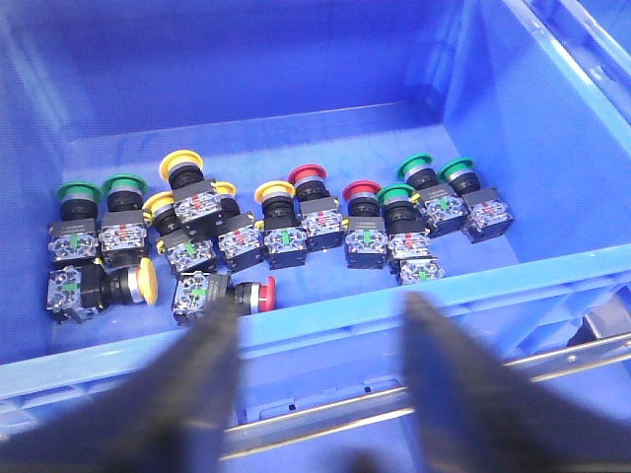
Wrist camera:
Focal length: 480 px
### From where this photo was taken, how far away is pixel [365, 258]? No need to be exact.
16 inches.

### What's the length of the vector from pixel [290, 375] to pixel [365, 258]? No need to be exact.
6 inches.

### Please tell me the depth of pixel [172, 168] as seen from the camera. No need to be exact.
17 inches.

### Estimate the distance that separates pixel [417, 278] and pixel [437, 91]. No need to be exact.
10 inches.

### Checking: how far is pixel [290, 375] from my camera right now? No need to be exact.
12 inches.

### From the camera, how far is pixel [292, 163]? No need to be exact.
20 inches.

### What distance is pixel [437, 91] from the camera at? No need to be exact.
21 inches.

